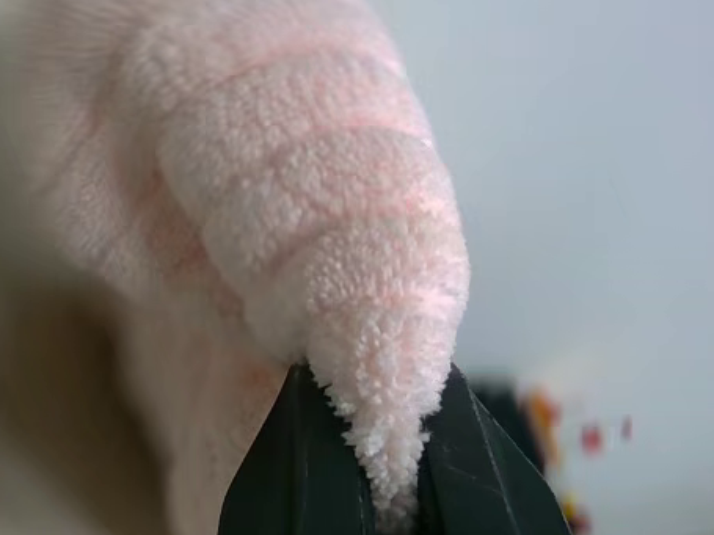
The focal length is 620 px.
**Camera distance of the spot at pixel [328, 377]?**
69 mm.

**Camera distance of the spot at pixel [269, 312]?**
78 mm.

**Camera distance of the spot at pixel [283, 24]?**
92 mm.

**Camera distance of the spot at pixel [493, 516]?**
61 mm.

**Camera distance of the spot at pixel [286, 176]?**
79 mm.

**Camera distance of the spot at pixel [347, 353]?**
68 mm.

